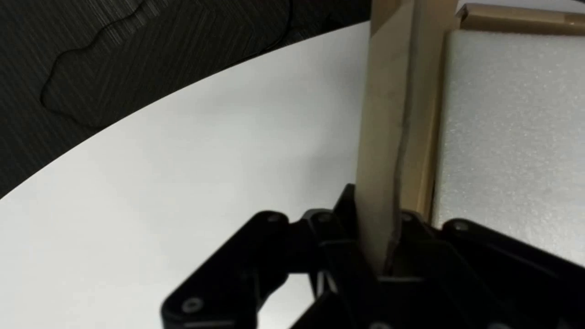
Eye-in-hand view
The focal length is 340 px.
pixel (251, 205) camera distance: 0.312 meters
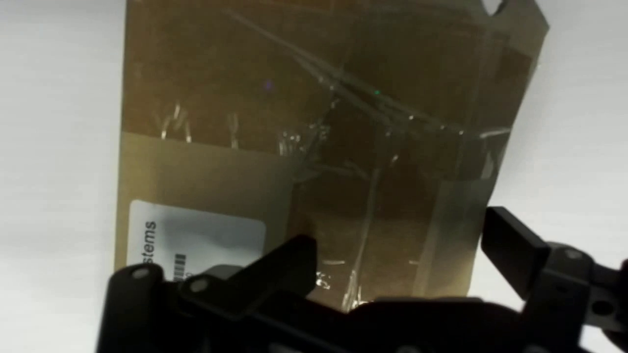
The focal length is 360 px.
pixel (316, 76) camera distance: 0.133 meters
